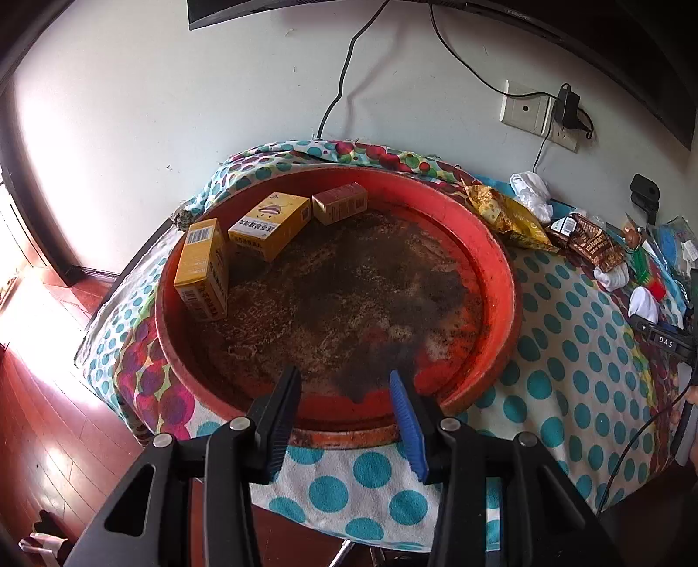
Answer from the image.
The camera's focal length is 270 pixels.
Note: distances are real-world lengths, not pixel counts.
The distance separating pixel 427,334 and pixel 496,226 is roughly 16.5 cm.
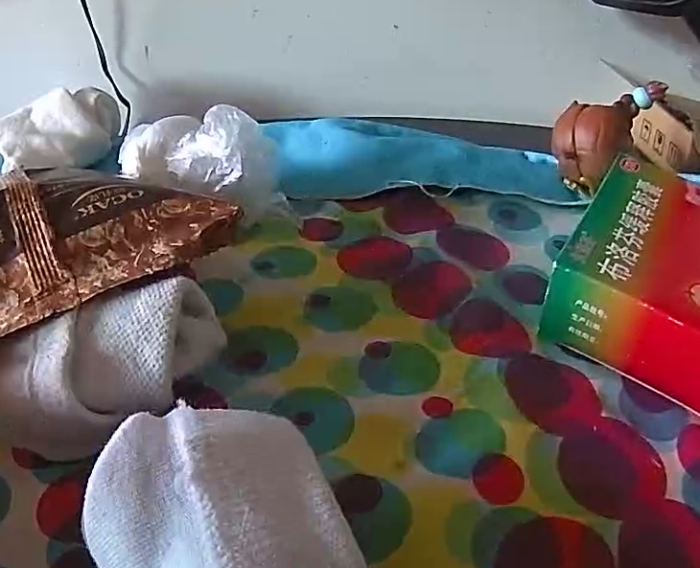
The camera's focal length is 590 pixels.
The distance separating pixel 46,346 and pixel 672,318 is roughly 17.4 cm.
